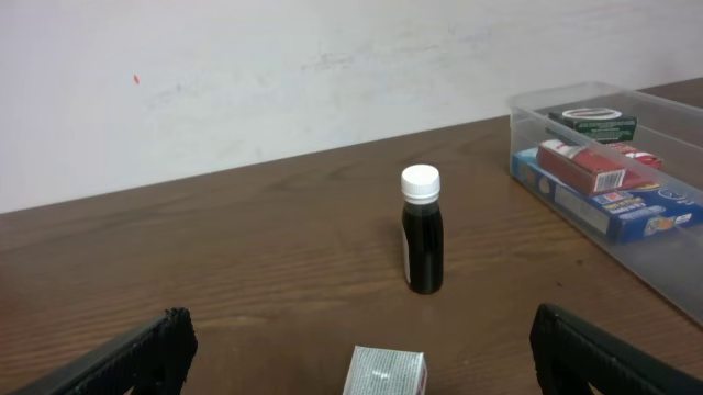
The white cap located at (x=421, y=175) sits 19.7 cm from the gripper's fingertips.
The lateral move that lines the hand up with the container located at (x=660, y=252) is 23.8 cm to the right.
The blue box located at (x=635, y=213) lies ahead of the gripper tips, along the gripper axis, by 18.4 cm.
The fingertips would draw even with the container located at (x=660, y=252) after a forward move of 15.7 cm.
The lateral shift required before the jaws line up with the blue box located at (x=635, y=213) is 23.0 cm to the right.
